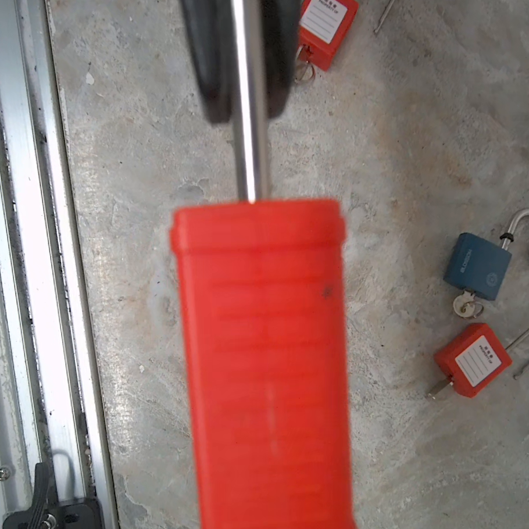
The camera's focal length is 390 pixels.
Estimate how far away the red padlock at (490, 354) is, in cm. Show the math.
Real size ≈ 4.3 cm
Edges: (476, 323), (499, 374)
Size in the image = sqrt((499 - 476)^2 + (374 - 323)^2) = 56 px
Distance = focal length * real size / size in the image = 390 * 4.3 / 56 = 29.9 cm
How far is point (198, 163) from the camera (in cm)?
31.8
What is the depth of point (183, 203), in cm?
31.8
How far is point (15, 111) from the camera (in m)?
0.306
